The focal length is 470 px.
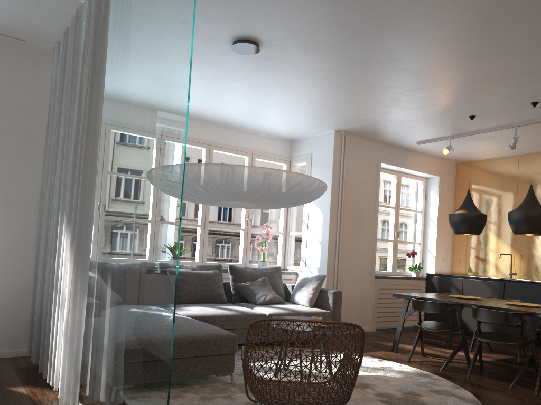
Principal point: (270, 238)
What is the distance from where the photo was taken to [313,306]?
589 centimetres

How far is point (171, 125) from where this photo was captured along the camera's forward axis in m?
2.13

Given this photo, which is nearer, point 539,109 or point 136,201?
point 136,201

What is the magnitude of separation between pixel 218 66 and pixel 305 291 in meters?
2.82

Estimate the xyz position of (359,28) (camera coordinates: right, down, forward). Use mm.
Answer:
(667, -1572, 3501)

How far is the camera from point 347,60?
13.4ft

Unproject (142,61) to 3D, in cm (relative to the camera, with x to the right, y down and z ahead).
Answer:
(-69, -95, 251)

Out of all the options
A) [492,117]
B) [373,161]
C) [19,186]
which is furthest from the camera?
[373,161]

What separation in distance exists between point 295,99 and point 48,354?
11.6 feet

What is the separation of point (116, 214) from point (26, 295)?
6.92 feet

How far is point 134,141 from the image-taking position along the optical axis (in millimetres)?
2523

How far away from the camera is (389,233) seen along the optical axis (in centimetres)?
2917

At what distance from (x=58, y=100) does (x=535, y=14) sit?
11.7ft

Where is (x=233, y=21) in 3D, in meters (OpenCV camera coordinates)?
(-0.28, -1.63, 3.51)

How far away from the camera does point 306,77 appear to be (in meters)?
4.53

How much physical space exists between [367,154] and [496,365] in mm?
3280

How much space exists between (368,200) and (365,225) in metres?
0.38

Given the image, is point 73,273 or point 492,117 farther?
point 492,117

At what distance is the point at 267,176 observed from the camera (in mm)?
3211

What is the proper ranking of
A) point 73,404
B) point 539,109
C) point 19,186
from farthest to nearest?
point 539,109 > point 19,186 > point 73,404

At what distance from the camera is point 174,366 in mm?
3386

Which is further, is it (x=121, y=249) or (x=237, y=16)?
(x=237, y=16)

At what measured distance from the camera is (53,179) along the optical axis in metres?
3.77
